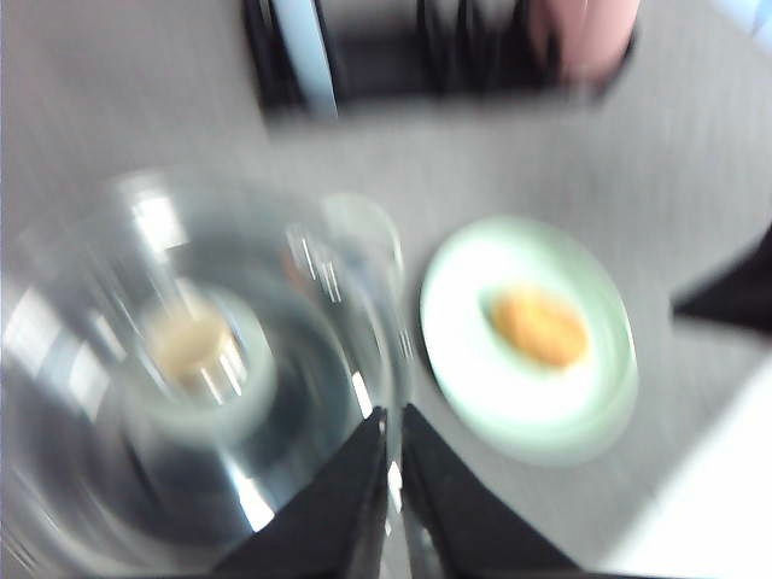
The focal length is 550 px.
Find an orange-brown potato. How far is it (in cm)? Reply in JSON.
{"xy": [539, 327], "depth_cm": 47.2}
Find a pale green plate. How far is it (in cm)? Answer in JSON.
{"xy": [472, 350], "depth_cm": 51.7}
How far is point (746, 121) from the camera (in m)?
0.735
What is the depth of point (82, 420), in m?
0.355
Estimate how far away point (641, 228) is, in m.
0.621
